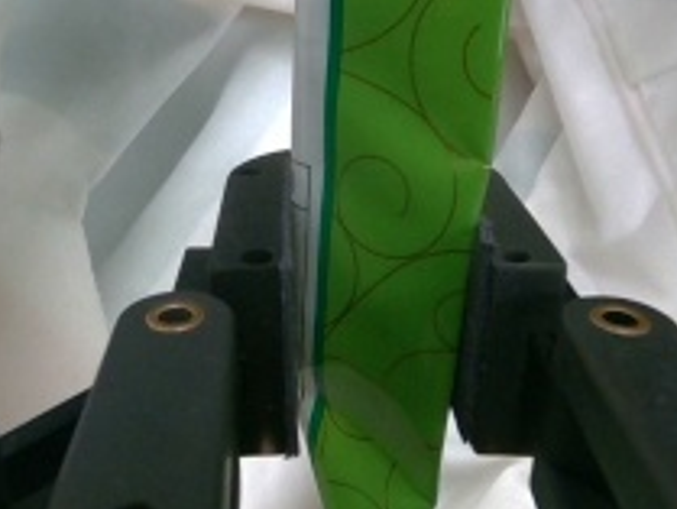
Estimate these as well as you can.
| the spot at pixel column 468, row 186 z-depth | 8.7 cm |
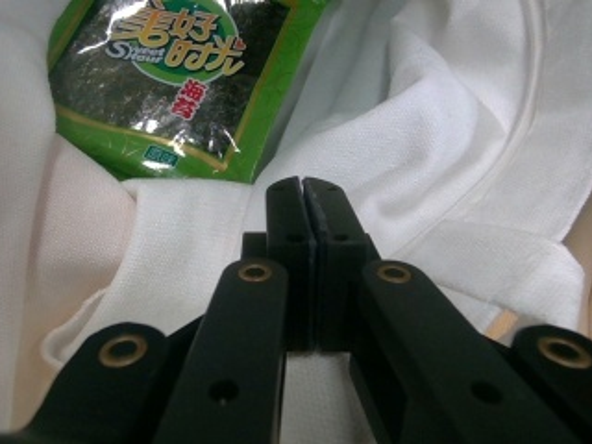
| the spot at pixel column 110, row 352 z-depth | 6.0 cm |
